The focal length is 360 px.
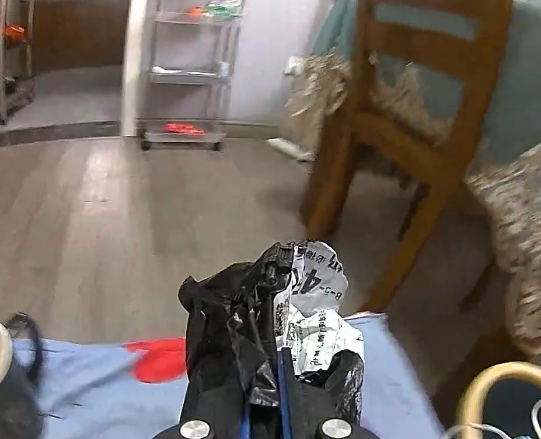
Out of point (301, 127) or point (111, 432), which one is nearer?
point (111, 432)

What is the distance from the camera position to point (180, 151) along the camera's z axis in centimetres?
145.0

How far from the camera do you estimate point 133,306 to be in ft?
2.317

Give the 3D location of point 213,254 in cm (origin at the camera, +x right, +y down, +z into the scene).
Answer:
(-14.6, 8.8, 90.6)

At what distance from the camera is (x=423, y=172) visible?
0.618 metres

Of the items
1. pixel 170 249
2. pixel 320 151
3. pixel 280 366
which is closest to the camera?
pixel 280 366

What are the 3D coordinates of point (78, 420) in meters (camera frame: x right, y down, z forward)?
(-0.179, 0.178, 0.258)

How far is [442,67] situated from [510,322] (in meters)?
0.432

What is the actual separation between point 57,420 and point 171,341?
149mm

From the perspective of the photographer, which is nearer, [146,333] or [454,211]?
[454,211]

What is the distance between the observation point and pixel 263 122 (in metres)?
1.748

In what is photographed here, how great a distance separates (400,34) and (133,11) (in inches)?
45.11

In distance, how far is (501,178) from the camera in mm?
480

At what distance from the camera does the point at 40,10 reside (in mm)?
2278

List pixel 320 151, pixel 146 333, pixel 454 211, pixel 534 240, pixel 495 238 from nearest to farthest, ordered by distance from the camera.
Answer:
1. pixel 534 240
2. pixel 495 238
3. pixel 454 211
4. pixel 146 333
5. pixel 320 151

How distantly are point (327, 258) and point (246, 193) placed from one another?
1.085 m

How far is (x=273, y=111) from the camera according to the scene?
173.2cm

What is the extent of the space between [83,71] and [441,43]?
127.54 inches

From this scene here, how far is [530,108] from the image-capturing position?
1.342 ft

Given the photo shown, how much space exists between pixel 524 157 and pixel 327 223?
60.1cm

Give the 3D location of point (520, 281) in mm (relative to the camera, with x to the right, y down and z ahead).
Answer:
(374, 78, 437)

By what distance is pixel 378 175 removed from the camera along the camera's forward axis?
1.635 m
